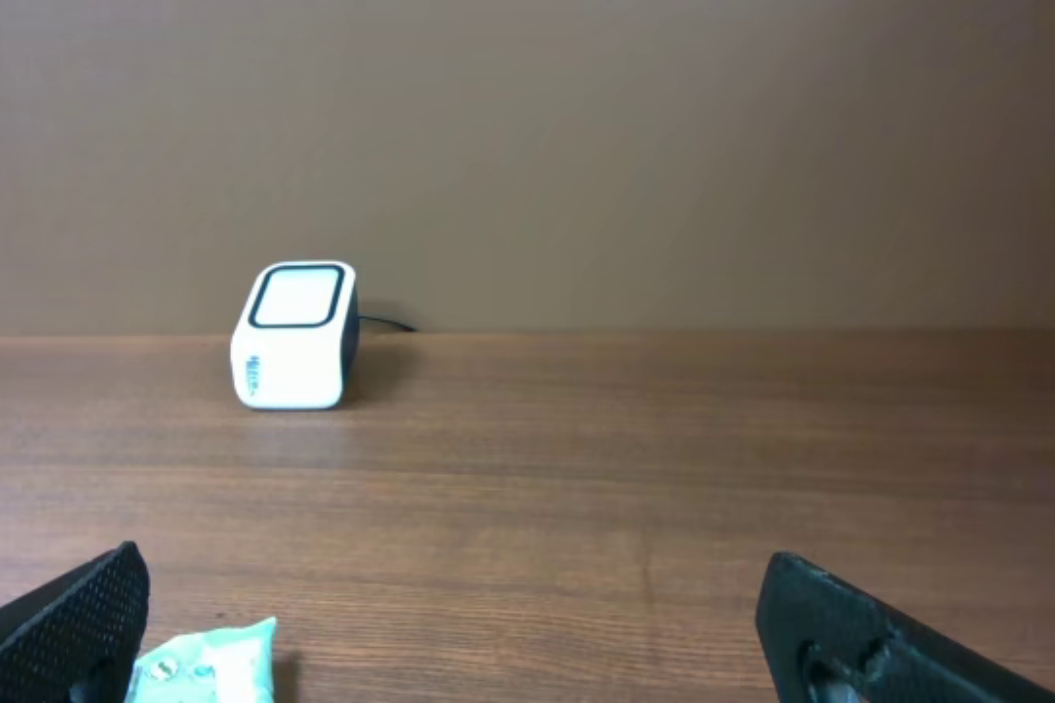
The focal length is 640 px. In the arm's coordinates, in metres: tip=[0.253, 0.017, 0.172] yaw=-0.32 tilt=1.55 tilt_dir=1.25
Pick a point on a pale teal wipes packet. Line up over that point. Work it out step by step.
Pale teal wipes packet: pixel (210, 666)
Spot straight below the gripper: below the image
Offset right in the image: about -0.110 m
Offset up in the image: about 0.113 m
Image right, in the arm's axes = (cos(yaw), sin(yaw)) = (cos(-0.32), sin(-0.32)) = (0.949, -0.315)
Image up, in the arm's axes = (-sin(yaw), cos(yaw)) = (0.315, 0.949)
Move = offset right * image right + offset up * image up = -0.110 * (0.949, -0.315) + 0.113 * (0.315, 0.949) = (-0.069, 0.142) m
Goal = tip + move = (0.253, 0.017) + (-0.069, 0.142) = (0.184, 0.159) m
Length of the move = sqrt((-0.069)^2 + 0.142^2) = 0.158 m
Already lined up (within 0.02 m)? 0.158 >= 0.02, so no
